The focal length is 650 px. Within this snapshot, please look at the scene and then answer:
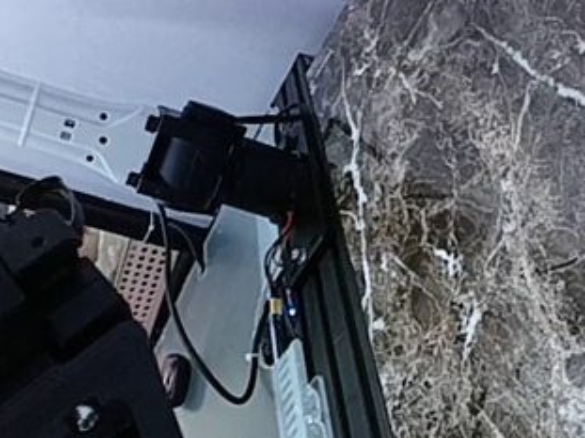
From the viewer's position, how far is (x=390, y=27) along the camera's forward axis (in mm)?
518

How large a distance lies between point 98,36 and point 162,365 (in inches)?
17.73

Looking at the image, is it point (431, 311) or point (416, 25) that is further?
point (416, 25)

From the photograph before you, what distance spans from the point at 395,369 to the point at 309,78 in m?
0.393

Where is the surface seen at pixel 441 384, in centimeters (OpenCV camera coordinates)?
(7.7, 8.5, 32.0)

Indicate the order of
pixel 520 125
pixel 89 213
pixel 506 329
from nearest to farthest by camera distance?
pixel 506 329
pixel 520 125
pixel 89 213

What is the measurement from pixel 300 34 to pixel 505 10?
1.173 ft

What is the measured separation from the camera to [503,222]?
31.2 centimetres

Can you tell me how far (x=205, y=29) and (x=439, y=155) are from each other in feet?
1.282

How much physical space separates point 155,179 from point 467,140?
0.822ft

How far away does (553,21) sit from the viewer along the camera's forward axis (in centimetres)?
31.8

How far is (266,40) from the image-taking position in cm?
70.0

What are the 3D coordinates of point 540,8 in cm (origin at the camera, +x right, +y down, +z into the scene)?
(13.7, -12.1, 33.2)

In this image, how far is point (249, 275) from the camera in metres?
0.655

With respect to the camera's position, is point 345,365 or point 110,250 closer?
point 345,365

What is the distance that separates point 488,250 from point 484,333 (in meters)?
0.043

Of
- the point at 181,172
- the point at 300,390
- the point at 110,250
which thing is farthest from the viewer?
the point at 110,250

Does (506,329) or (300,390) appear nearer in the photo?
(506,329)

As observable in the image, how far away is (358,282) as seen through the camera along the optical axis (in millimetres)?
439

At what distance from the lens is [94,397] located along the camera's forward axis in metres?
0.145

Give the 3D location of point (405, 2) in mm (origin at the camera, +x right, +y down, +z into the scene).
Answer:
(90, -179, 506)

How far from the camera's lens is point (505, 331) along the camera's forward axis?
0.287 metres

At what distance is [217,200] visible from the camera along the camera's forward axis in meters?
0.539
